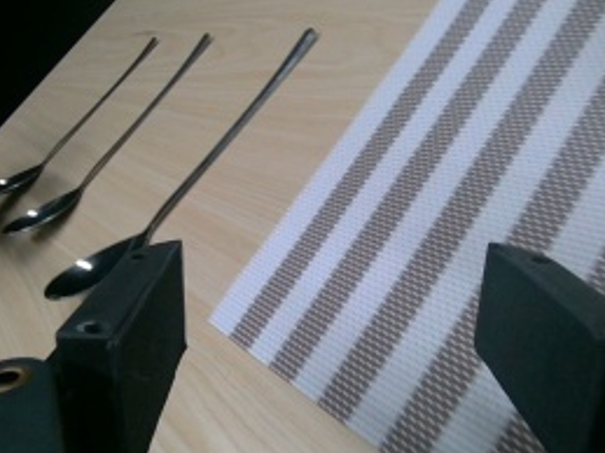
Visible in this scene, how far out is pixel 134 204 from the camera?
0.266 metres

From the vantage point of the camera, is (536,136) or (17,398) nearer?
(17,398)

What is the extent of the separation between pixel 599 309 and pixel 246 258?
0.442 feet

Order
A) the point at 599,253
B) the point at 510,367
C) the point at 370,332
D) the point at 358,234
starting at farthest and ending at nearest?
the point at 358,234 > the point at 370,332 > the point at 599,253 > the point at 510,367

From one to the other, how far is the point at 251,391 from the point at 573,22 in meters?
0.158

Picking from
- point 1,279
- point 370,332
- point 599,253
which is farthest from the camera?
point 1,279

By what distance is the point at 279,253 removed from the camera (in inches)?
7.20

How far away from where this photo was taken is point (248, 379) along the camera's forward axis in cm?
15.6

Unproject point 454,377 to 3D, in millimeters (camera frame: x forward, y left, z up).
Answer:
(123, -36, -36)

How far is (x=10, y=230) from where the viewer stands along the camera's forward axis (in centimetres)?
30.0

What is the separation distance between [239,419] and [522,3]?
17.5 cm

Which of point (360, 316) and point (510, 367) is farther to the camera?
point (360, 316)

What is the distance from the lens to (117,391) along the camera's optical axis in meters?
0.066

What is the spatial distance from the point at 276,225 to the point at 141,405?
0.402 ft

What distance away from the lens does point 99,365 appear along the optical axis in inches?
2.55

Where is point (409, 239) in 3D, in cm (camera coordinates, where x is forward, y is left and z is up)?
(15.5, -3.2, -0.4)

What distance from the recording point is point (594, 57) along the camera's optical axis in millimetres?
157

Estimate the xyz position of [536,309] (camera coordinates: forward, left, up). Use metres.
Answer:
(0.080, -0.036, -0.013)

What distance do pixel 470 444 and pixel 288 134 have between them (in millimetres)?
150

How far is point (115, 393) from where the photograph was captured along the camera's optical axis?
0.066 metres

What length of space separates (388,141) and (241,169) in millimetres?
73

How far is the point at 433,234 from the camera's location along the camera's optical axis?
0.495ft

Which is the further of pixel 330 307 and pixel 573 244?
pixel 330 307
